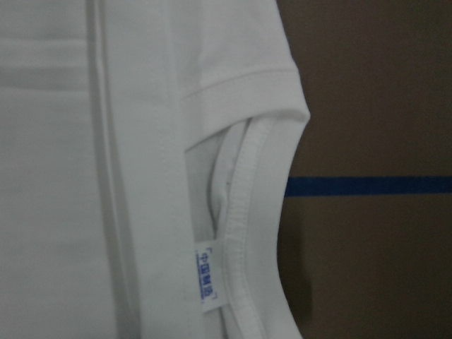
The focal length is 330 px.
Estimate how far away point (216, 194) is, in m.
0.145
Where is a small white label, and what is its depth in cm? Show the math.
Location: (207, 250)
Endpoints: (206, 241), (214, 308)
Apparent size = √((214 − 206)² + (308 − 241)²) = 67 px
Physical size ≈ 3.0 cm
Distance from the camera = focal length × physical size ÷ apparent size = 330 × 3.0 ÷ 67 = 14.8 cm
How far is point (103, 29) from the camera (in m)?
0.129
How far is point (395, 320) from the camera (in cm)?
17.5
